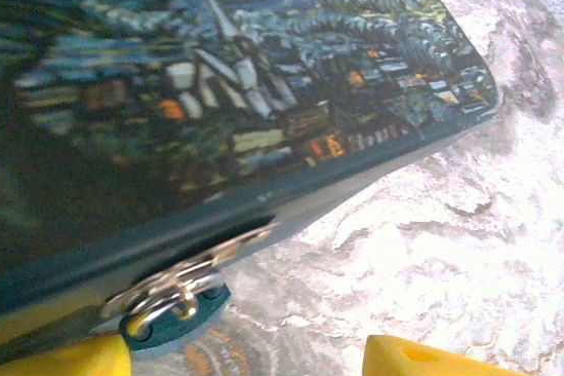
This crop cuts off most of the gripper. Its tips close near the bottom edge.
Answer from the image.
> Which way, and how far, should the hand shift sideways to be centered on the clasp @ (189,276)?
Estimate: 1 centimeter left.
